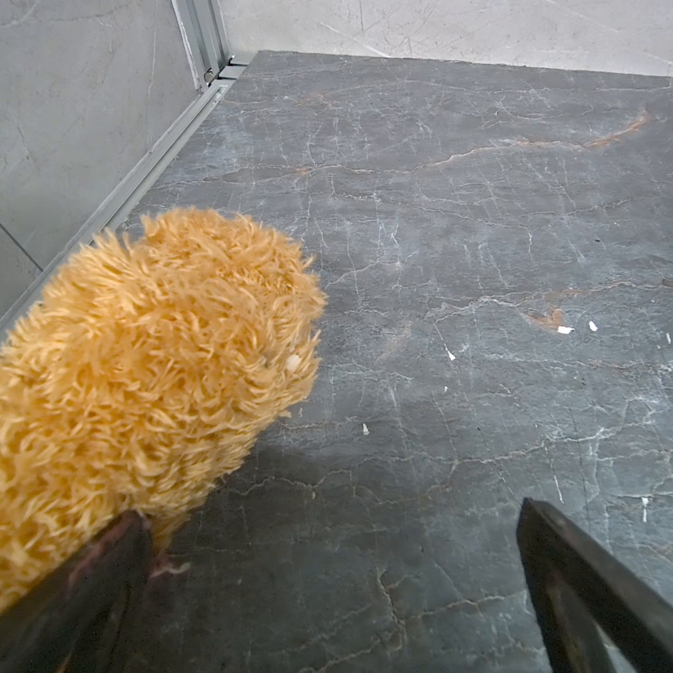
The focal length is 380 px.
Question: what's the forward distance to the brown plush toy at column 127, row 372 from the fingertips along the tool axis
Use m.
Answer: ~0.010 m

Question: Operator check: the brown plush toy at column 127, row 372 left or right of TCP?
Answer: Left

